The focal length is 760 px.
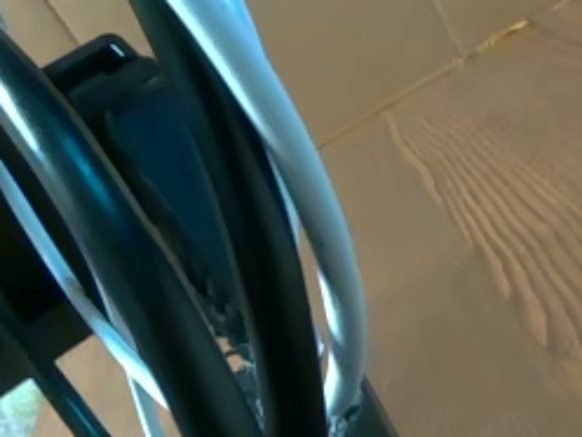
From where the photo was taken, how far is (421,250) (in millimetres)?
633

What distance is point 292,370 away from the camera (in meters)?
0.074

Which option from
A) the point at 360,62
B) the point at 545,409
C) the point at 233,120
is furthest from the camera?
the point at 360,62

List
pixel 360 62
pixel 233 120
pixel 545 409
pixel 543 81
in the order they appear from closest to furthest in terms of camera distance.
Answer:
pixel 233 120
pixel 545 409
pixel 543 81
pixel 360 62

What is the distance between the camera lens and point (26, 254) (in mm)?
181

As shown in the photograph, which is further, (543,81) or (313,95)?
(313,95)

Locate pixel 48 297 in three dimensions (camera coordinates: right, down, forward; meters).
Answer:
(-0.060, 0.019, 0.190)

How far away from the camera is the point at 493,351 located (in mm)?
488

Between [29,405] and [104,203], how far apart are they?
1091mm

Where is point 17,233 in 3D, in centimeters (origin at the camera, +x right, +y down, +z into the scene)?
(-6.4, 0.3, 17.8)

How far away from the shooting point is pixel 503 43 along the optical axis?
89.7cm

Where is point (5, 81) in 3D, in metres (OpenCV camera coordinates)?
(-0.026, -0.013, 0.068)

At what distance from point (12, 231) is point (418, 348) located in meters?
0.396

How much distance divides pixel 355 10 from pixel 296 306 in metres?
0.858

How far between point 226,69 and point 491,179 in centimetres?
62.0

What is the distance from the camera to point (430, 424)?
470 mm

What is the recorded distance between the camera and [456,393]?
1.569 feet

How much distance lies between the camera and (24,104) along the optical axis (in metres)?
0.067

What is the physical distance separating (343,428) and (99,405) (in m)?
0.679

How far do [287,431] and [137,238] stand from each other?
25 millimetres

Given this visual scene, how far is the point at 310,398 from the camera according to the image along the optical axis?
0.075m

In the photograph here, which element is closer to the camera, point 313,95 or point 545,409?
point 545,409
